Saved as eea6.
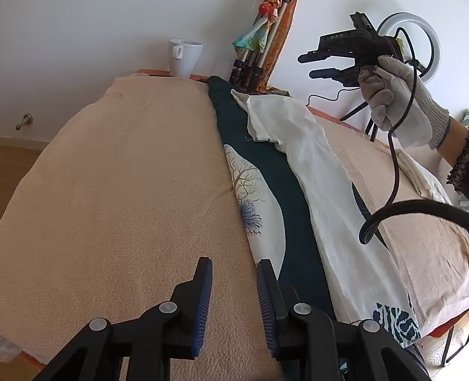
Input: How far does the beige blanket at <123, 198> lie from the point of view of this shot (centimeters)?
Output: approximately 21 cm
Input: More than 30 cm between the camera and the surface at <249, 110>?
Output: yes
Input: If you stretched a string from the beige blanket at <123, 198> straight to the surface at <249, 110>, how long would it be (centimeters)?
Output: approximately 29 cm
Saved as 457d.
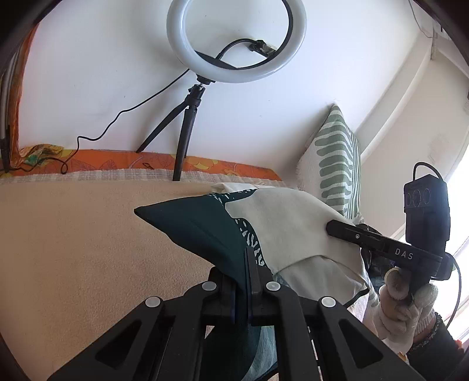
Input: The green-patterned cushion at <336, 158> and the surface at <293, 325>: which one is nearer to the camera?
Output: the surface at <293, 325>
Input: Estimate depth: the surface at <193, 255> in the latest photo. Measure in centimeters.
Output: approximately 26 cm
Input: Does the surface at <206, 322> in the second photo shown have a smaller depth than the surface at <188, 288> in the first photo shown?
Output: yes
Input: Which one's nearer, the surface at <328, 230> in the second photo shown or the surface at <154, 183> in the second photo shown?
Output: the surface at <328, 230> in the second photo shown
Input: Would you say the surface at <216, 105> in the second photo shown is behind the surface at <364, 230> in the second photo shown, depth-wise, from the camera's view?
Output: yes
